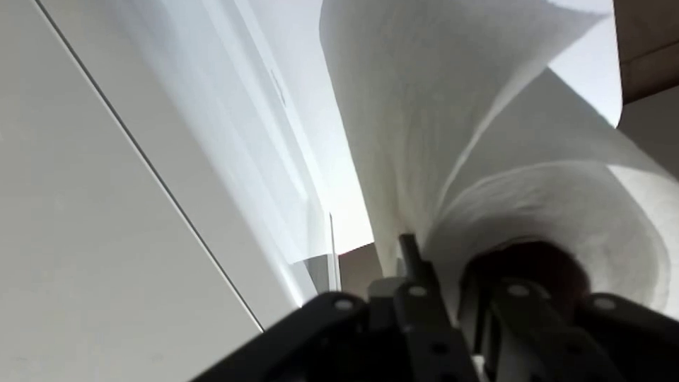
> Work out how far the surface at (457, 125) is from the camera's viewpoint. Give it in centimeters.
14.4 cm
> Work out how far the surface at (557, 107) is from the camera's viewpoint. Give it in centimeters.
15.0 cm
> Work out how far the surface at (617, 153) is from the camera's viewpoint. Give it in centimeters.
13.5 cm
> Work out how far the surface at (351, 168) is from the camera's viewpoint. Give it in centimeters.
65.2 cm
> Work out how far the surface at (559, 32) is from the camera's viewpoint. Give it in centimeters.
14.4 cm
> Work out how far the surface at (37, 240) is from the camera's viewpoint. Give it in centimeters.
31.3 cm
